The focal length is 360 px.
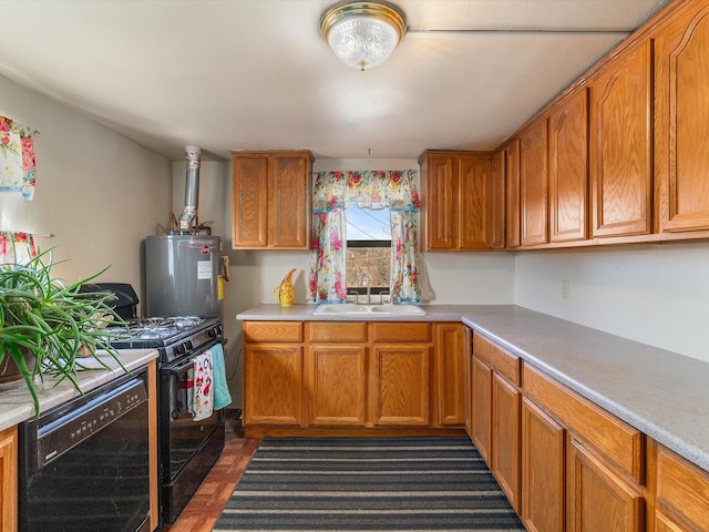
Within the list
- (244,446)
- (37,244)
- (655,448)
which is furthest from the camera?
(244,446)

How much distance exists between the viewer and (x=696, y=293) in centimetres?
146

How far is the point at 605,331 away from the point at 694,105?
123cm

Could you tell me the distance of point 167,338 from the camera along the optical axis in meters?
1.83

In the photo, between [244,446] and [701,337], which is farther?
[244,446]

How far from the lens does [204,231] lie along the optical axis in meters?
3.07

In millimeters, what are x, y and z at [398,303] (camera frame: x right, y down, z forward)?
(375, 318, 3115)

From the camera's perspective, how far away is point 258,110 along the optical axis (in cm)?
209

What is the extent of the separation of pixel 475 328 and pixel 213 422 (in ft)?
5.84

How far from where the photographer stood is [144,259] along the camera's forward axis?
2805mm

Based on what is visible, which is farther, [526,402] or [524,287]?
[524,287]

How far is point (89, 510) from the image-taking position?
127 cm

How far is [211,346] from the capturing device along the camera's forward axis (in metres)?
2.26

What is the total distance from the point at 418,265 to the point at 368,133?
1.24 m

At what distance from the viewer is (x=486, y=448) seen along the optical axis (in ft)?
6.96

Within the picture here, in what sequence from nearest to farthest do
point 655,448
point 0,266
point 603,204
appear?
point 655,448 → point 0,266 → point 603,204

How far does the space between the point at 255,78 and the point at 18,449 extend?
1.64 metres

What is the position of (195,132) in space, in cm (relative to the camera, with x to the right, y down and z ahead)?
(-108, -90, 246)

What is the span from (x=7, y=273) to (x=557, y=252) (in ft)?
9.41

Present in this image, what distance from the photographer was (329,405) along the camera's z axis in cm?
264

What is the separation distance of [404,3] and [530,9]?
0.44m

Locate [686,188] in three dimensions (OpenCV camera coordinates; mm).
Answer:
(1057, -245, 1157)
